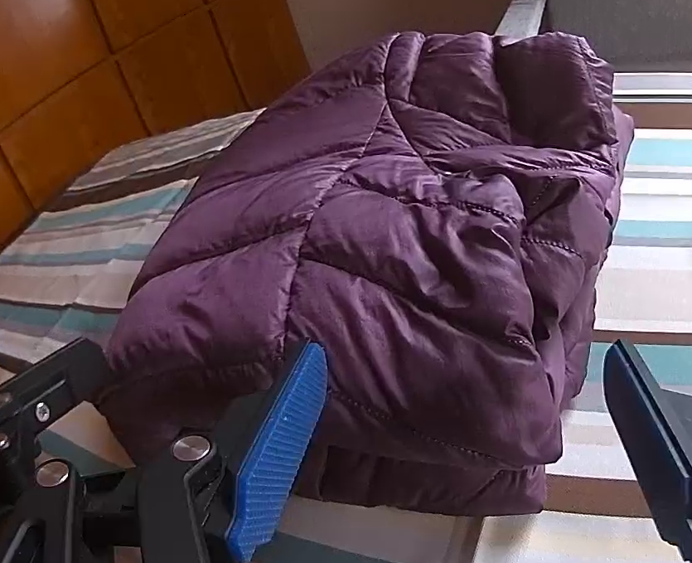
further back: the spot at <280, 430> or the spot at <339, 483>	the spot at <339, 483>
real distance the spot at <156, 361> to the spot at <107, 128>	125 centimeters
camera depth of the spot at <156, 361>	18 centimeters
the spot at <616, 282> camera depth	25 centimeters
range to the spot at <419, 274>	16 centimeters
